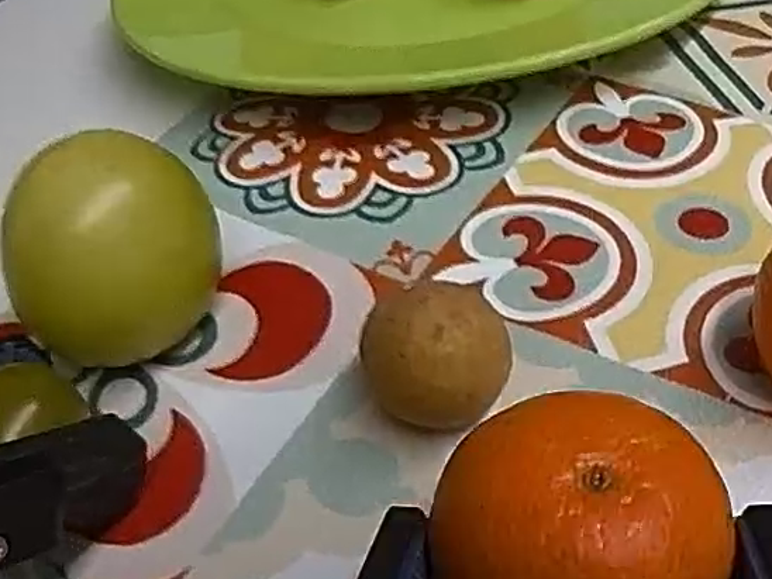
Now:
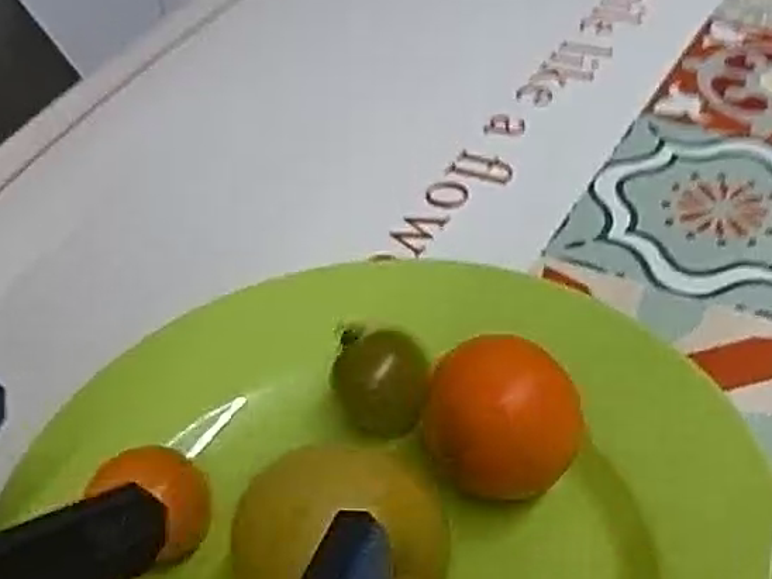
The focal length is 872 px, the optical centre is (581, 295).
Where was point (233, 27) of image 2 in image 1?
out of view
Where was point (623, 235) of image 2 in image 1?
out of view
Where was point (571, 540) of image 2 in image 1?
out of view
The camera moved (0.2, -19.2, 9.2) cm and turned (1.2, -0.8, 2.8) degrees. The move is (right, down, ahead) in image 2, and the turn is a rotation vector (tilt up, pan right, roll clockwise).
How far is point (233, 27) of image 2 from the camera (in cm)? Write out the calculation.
In image 1: out of view, so can't triangulate
Depth: about 43.4 cm
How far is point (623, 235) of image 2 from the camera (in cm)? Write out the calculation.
In image 1: out of view, so can't triangulate
Depth: about 30.1 cm
